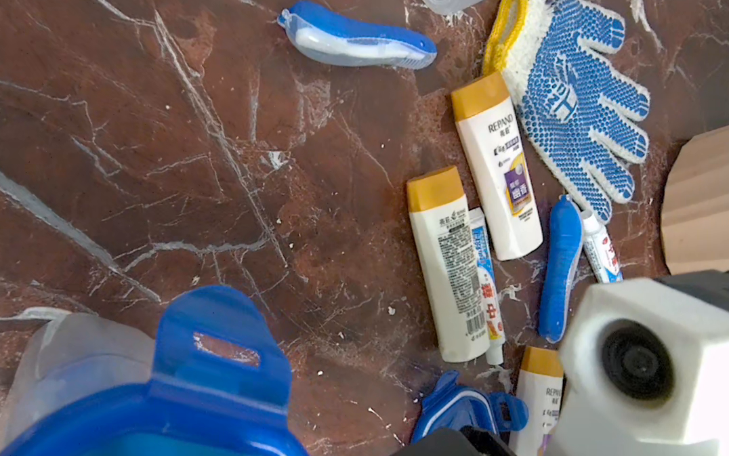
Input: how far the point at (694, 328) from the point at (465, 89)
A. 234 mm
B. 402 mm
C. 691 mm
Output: A
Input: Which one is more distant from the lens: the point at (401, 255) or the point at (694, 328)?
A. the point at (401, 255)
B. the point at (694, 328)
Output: A
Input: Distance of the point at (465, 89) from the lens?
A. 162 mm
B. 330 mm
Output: B
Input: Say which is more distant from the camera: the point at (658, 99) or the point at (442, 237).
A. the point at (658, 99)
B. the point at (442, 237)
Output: A
